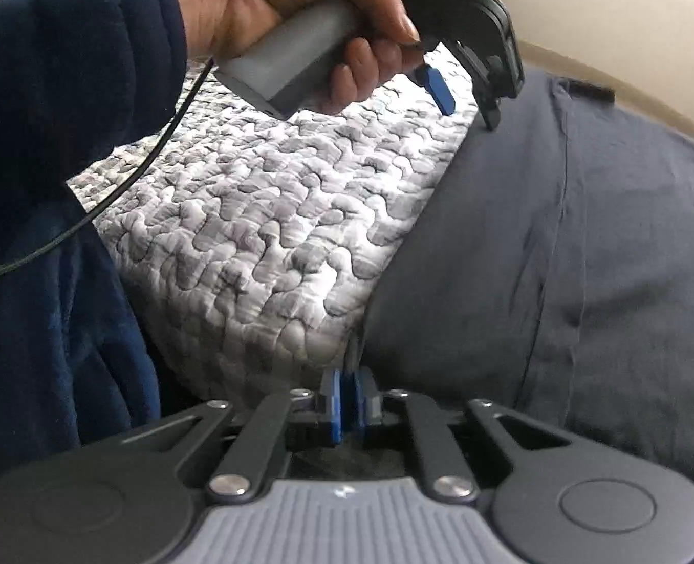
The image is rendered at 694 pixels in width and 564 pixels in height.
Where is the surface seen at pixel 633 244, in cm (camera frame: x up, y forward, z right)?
(2.8, 22.4, 21.4)

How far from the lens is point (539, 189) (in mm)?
259

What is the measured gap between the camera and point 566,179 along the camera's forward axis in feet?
0.883

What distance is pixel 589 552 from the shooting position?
1.53 inches

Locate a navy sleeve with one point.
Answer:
(58, 98)

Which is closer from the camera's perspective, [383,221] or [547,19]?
[383,221]

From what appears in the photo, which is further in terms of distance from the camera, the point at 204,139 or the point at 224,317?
the point at 204,139

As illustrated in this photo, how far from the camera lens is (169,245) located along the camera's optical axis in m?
0.237

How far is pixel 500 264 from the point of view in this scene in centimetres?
21.3

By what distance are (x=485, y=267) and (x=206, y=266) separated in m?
0.170

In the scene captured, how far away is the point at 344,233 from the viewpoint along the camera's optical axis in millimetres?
233

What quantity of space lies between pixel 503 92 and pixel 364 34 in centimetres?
12.1

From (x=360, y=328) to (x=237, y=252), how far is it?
0.309 ft

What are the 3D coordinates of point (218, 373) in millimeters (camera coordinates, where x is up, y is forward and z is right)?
(-59, 232, -83)

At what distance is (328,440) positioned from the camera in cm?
10.1

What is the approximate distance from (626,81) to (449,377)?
2393 millimetres

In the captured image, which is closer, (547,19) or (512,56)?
(512,56)

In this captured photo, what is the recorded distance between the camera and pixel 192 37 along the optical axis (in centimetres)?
14.5
